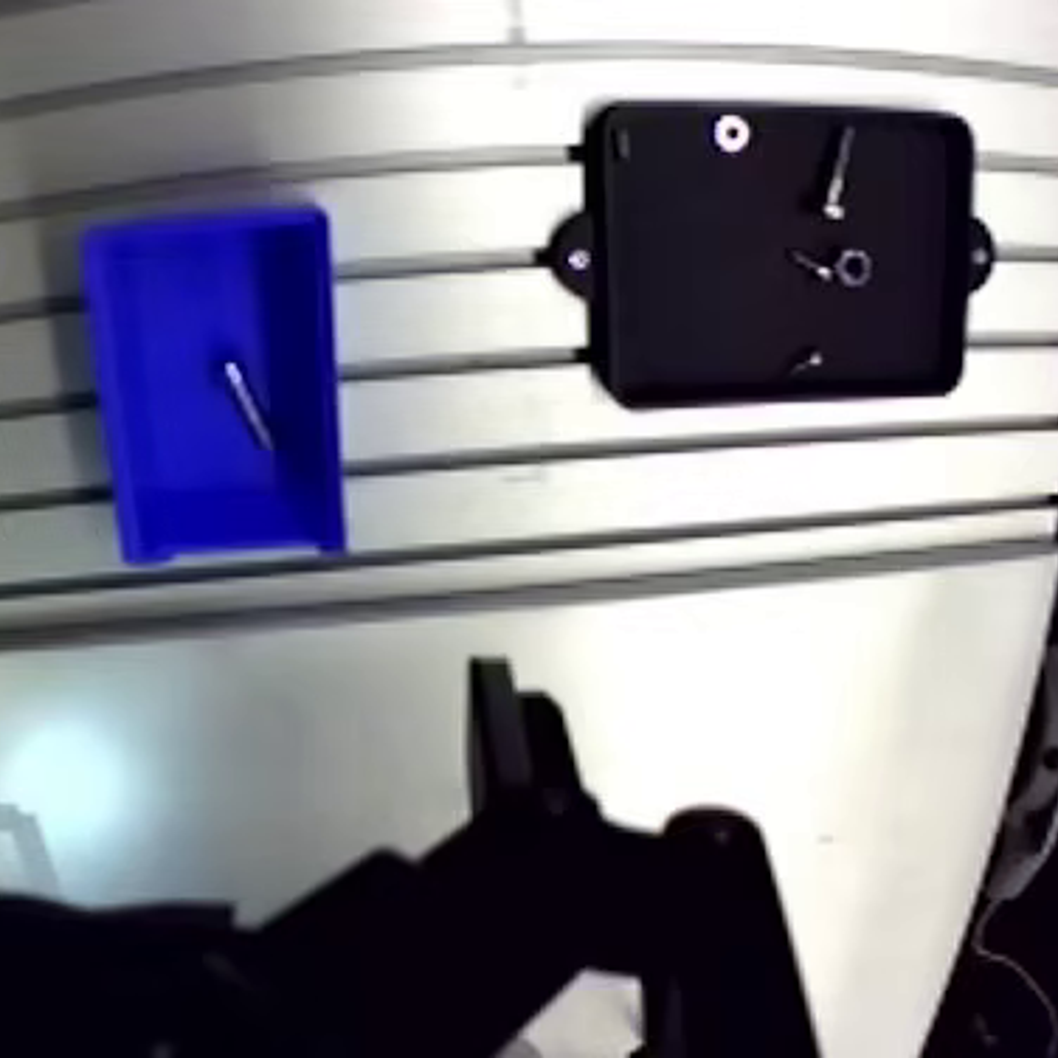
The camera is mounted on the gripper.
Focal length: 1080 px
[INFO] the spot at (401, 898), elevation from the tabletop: 43 centimeters.
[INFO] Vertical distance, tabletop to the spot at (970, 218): 2 centimeters.
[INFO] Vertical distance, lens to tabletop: 51 centimeters.
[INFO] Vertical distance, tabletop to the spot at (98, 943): 43 centimeters.
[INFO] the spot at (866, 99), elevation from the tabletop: 0 centimeters.
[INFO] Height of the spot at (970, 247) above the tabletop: 2 centimeters.
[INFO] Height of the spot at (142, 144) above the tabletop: 0 centimeters.
